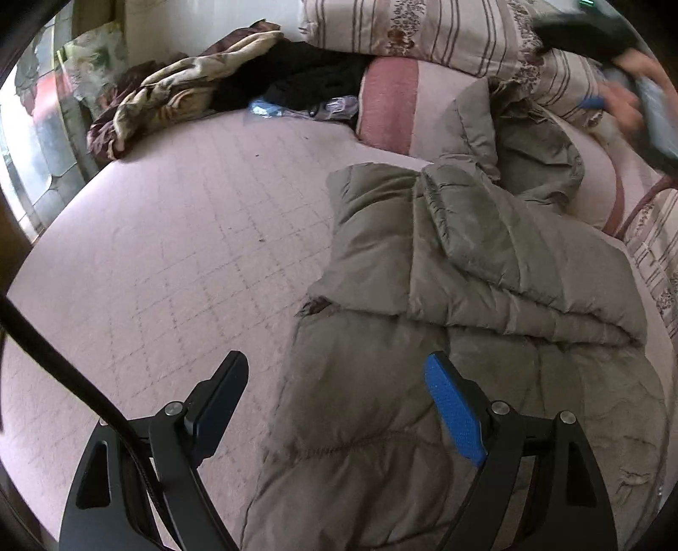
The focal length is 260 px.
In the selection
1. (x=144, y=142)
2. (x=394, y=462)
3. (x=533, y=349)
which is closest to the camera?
(x=394, y=462)

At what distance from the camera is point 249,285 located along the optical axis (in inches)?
8.44

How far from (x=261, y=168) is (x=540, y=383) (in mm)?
409

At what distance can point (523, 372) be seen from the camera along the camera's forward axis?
0.496ft

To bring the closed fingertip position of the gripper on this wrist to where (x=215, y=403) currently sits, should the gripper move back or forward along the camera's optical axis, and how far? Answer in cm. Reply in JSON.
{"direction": "back", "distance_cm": 5.6}

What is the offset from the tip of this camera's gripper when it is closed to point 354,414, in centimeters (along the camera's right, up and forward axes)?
(0.9, -3.5, -0.4)

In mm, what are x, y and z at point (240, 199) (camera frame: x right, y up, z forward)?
(-117, 102, 288)

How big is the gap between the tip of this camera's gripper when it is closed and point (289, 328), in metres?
0.07

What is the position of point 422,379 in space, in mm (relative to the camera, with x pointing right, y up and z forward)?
(52, -58, 146)

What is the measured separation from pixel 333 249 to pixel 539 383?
196 millimetres

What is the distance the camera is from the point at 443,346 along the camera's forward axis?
0.542 ft

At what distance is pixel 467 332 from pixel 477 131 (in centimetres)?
30.9

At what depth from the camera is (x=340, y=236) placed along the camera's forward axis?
0.637 feet

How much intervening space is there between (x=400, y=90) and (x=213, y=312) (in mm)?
502

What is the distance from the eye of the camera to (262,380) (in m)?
0.17

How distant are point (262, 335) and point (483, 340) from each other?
16.7 centimetres

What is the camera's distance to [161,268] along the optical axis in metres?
0.21

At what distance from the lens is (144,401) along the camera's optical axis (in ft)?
0.45

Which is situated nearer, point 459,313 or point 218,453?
point 218,453

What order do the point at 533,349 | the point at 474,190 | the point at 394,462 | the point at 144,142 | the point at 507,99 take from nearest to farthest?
the point at 394,462, the point at 533,349, the point at 474,190, the point at 507,99, the point at 144,142

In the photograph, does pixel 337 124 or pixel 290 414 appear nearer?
pixel 290 414

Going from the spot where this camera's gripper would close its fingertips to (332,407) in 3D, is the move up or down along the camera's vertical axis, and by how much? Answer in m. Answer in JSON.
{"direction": "down", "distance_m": 0.031}

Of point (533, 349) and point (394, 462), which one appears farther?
point (533, 349)

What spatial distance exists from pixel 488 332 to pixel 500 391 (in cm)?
4.8

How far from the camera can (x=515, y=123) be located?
316 millimetres

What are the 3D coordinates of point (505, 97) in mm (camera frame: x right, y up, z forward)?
(279, 309, 282)

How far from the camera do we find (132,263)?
21.5 centimetres
